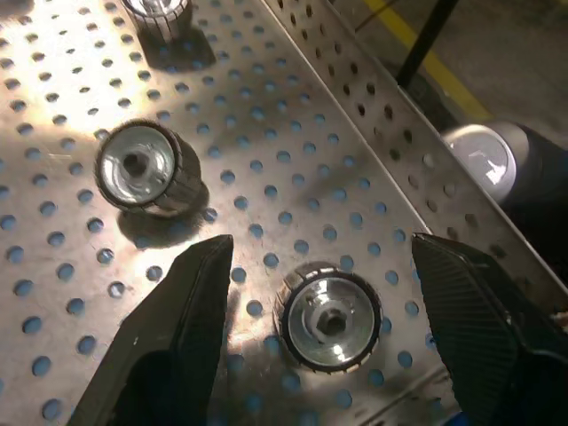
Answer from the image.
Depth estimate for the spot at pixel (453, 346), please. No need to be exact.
8 centimeters.
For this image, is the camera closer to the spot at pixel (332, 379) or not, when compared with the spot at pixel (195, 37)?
Yes.
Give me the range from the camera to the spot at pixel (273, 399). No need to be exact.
13 centimeters.
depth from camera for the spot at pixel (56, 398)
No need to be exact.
12 centimeters.
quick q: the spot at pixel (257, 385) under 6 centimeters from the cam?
No.
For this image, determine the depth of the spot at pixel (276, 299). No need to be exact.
14 centimeters.
